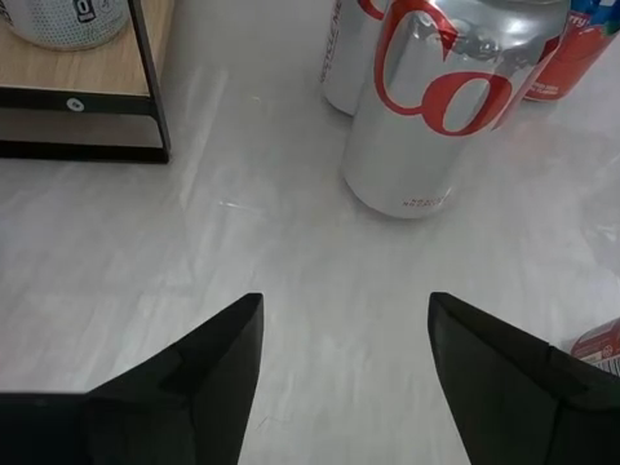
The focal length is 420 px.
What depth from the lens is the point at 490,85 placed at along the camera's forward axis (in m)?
0.15

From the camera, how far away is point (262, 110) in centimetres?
26.0

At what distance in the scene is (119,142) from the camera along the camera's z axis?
0.21m

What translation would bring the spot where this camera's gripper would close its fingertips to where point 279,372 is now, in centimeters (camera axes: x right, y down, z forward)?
(-2.2, 4.1, 7.2)

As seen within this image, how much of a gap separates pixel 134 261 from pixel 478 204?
0.628 feet

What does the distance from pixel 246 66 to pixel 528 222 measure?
8.01 inches

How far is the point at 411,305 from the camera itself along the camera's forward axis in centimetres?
20.8

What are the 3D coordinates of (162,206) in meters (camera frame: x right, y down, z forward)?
(-0.076, -0.014, 0.215)

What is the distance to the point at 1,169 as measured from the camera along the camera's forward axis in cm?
21.1

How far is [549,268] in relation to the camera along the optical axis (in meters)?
0.23

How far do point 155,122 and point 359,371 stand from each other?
15.3cm

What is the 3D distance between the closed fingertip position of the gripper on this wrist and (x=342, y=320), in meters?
0.09

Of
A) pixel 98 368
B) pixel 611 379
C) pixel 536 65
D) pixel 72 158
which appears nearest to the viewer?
pixel 611 379

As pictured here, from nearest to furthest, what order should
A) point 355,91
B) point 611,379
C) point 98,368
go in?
point 611,379
point 98,368
point 355,91

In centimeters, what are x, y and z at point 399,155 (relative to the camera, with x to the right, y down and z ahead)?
(3.9, -3.3, 18.2)

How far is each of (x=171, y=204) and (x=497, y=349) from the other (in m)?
0.18

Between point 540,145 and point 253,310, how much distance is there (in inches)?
10.38

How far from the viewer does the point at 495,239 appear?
0.24m

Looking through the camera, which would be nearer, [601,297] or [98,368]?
[98,368]

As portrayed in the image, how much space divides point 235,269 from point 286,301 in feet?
0.10

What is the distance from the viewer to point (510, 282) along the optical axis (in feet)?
0.73

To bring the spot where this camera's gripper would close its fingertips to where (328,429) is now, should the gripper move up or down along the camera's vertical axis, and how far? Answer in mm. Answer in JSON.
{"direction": "down", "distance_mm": 62}

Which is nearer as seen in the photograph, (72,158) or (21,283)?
(21,283)

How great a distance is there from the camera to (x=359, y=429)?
0.572 ft

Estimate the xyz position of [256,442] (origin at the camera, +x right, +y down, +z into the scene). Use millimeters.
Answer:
(-22, 84, 166)

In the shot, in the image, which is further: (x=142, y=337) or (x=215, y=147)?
(x=215, y=147)

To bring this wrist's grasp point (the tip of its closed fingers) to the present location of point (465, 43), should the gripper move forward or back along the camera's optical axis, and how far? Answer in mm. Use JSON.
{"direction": "forward", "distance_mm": 28}
